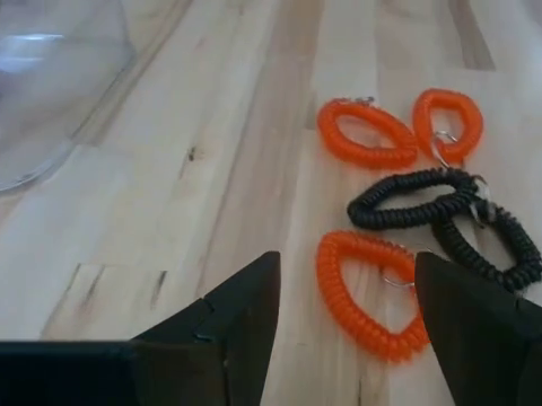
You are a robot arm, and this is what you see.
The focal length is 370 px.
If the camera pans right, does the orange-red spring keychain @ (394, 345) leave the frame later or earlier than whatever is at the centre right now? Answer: later
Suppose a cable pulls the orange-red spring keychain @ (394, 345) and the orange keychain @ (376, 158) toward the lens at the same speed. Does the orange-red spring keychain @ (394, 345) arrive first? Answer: yes
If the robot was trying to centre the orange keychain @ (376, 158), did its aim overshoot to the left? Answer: yes
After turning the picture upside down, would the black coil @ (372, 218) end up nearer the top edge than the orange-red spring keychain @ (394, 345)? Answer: no
